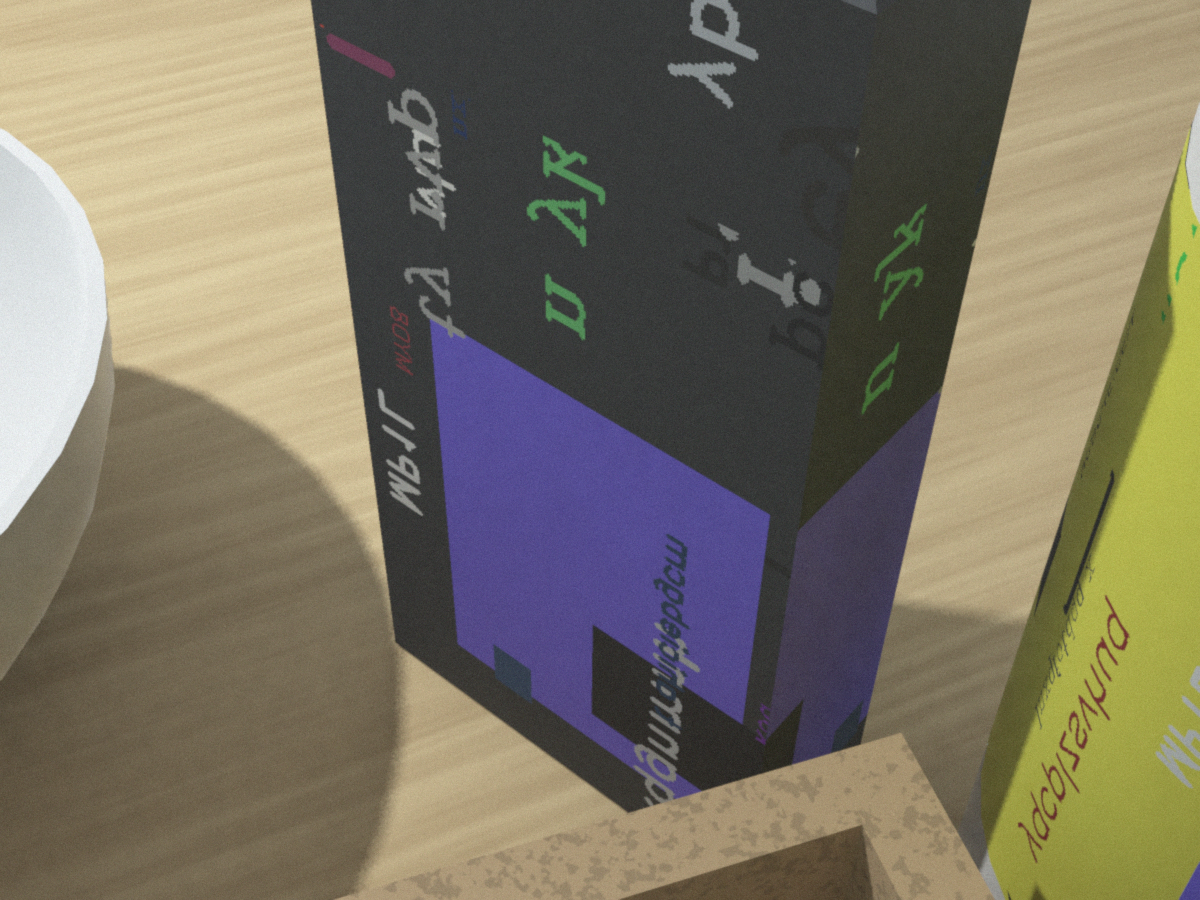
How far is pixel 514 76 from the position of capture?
193 millimetres

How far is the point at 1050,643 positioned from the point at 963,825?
0.214 ft

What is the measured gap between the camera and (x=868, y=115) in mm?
162

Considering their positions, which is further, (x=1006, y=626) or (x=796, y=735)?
(x=1006, y=626)

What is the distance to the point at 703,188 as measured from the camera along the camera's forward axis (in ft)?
0.596

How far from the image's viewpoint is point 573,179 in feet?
0.643

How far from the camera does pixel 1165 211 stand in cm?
17.3

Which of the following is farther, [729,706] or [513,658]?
[513,658]

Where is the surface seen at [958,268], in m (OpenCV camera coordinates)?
(0.047, -0.024, 0.207)

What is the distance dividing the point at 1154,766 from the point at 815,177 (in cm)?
8.0

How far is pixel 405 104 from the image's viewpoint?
0.210m

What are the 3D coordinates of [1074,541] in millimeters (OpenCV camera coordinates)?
(59, 11, 196)

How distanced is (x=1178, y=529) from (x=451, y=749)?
6.42 inches

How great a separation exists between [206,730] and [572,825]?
0.237 feet

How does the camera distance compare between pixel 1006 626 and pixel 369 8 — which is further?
pixel 1006 626

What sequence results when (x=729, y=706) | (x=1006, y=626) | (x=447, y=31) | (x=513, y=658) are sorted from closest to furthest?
(x=447, y=31) → (x=729, y=706) → (x=513, y=658) → (x=1006, y=626)

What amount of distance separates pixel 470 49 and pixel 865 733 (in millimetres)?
161

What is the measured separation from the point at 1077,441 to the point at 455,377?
6.80 inches

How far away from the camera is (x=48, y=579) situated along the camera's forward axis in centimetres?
25.7

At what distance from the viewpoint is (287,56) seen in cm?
46.2

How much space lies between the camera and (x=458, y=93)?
0.661 feet

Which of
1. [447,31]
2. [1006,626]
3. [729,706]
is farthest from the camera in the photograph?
[1006,626]

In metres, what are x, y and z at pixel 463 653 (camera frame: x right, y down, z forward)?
(-0.025, 0.038, 0.294)
